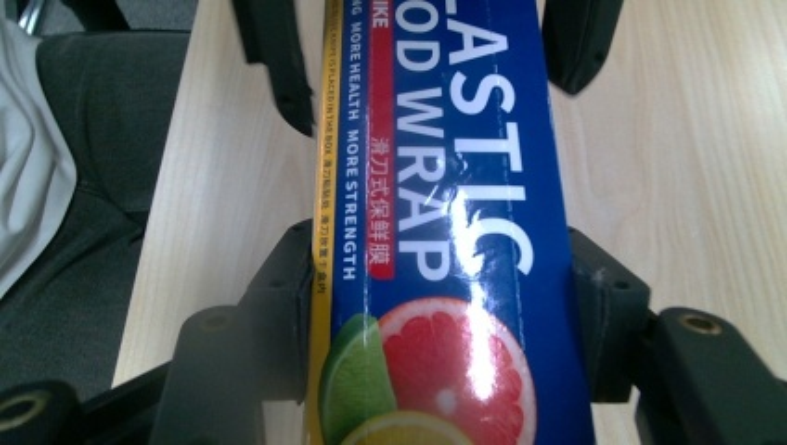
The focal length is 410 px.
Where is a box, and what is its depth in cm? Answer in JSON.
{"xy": [446, 356], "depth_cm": 6.2}
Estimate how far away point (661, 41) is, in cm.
23.9
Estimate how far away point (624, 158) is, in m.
0.215
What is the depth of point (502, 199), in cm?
6.8
